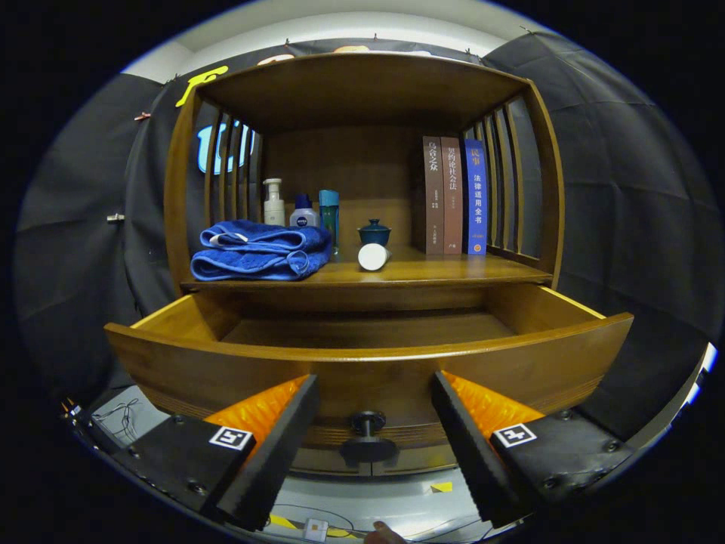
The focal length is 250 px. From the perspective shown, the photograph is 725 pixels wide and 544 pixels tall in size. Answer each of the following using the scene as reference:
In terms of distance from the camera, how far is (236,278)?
11.45 inches

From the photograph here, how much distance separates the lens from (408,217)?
0.60m

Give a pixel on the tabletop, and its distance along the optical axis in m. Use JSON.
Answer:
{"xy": [413, 274], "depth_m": 0.308}

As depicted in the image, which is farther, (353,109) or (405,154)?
(405,154)

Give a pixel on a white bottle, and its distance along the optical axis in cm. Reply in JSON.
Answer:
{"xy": [373, 257], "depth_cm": 32.2}

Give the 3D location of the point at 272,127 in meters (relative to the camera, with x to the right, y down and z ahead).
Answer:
(-0.233, -0.423, 0.495)

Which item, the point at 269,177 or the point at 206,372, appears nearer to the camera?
the point at 206,372

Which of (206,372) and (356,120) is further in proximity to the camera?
(356,120)

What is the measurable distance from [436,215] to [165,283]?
1204 mm

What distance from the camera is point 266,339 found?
0.35 metres

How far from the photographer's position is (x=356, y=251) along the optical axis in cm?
49.4

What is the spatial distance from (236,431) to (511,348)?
16.5 centimetres

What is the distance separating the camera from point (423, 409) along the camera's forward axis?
0.15 meters

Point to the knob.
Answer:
(368, 425)

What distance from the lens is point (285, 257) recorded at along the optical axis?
0.969 ft

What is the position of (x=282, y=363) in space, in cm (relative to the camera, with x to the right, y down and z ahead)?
(-5.0, 6.5, 13.9)

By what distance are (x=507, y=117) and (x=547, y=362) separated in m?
0.49

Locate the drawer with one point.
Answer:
(368, 355)

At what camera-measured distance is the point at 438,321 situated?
39.4 cm

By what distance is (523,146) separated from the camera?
0.76 meters

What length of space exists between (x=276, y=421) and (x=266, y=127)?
0.67 metres
